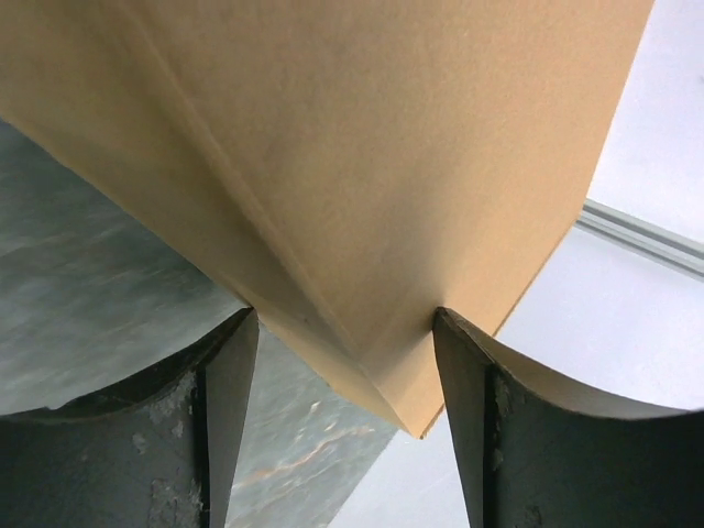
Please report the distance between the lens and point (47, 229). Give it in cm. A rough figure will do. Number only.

10

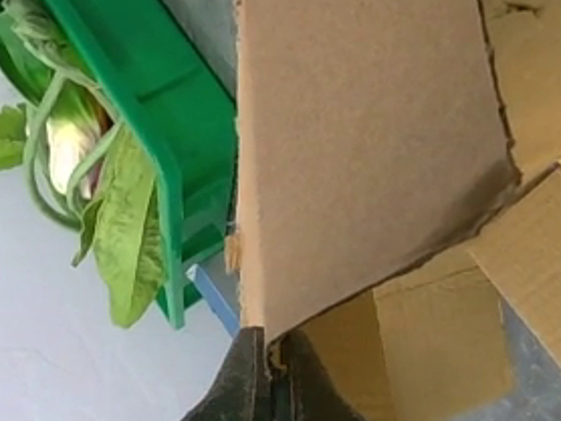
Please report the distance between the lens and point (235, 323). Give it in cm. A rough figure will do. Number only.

55

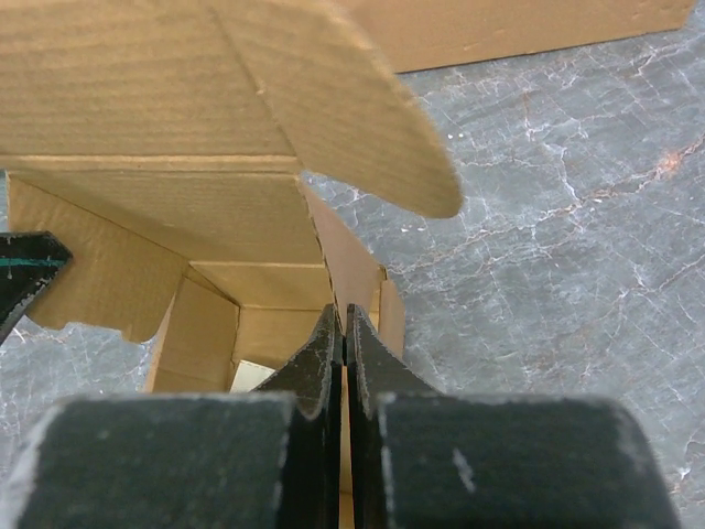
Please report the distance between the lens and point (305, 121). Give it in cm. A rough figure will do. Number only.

9

